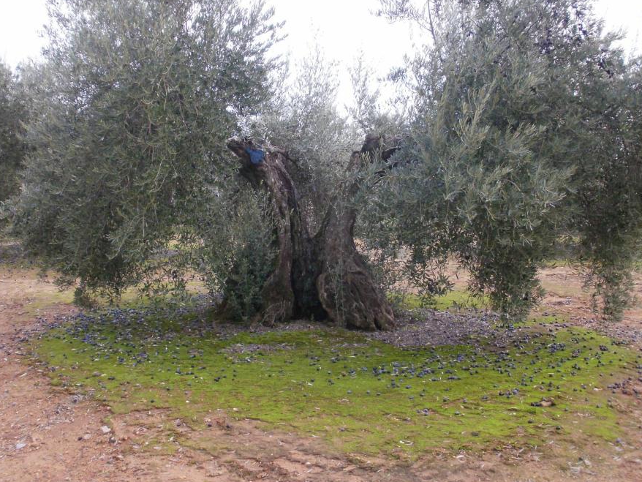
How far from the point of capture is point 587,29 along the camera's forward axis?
8.53m

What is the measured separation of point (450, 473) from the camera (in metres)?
5.44

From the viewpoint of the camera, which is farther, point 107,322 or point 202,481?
point 107,322

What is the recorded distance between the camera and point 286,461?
567cm

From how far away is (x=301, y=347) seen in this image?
9977 mm

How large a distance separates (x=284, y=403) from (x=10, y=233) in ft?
23.4

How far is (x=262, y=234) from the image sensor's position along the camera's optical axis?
35.1 feet

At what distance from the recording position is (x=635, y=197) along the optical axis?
8.90 metres

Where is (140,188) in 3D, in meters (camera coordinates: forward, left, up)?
(8.23, 2.70, 0.79)

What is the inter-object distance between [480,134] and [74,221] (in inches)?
261

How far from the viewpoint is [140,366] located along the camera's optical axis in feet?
28.7

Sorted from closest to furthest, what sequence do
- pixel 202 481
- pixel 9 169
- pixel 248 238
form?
pixel 202 481 → pixel 248 238 → pixel 9 169

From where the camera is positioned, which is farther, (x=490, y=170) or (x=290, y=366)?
(x=290, y=366)

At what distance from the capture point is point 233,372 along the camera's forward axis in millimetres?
8460

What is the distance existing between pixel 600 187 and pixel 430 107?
3497 millimetres

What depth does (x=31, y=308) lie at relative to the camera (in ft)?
46.7

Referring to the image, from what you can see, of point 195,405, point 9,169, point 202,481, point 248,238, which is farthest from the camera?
point 9,169

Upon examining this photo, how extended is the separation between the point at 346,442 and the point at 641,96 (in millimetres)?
6757

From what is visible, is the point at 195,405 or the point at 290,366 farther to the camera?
the point at 290,366

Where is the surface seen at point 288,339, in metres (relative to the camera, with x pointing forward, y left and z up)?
(10.40, 0.61, -1.85)

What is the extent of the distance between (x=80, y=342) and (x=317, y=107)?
259 inches

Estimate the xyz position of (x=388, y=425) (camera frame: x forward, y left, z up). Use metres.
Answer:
(6.54, -0.81, -2.19)

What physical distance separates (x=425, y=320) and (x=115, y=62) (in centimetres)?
801
